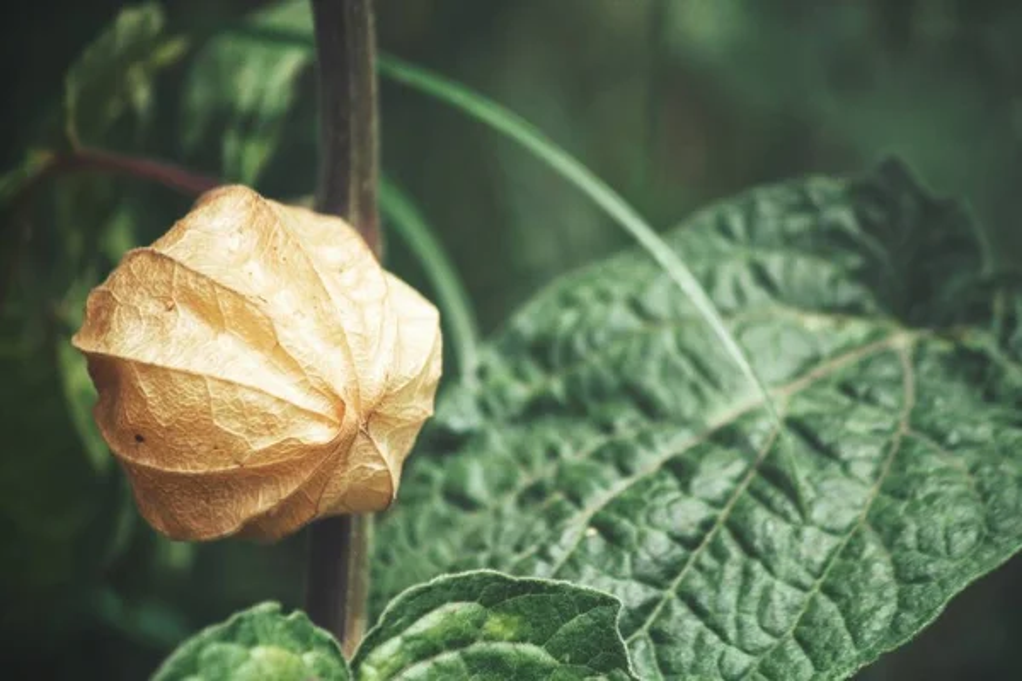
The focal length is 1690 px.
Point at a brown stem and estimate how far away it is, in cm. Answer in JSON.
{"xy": [133, 169], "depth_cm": 19.4}
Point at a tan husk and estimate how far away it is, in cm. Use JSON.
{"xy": [258, 370], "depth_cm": 15.6}
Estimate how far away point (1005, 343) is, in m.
0.198
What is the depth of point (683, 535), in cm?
17.9
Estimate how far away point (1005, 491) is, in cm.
17.4
